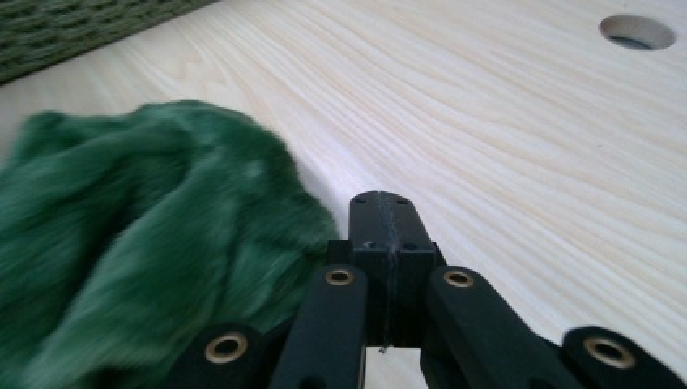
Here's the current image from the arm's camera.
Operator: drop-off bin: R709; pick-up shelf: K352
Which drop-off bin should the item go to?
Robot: The item should go to drop-off bin R709.
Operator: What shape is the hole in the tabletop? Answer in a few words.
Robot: Round
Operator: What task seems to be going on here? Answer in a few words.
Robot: Handling a soft, fuzzy item
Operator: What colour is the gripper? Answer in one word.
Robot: Black
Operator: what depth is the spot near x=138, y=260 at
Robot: ~11.6 centimeters
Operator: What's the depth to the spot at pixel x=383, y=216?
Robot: ~9.3 centimeters
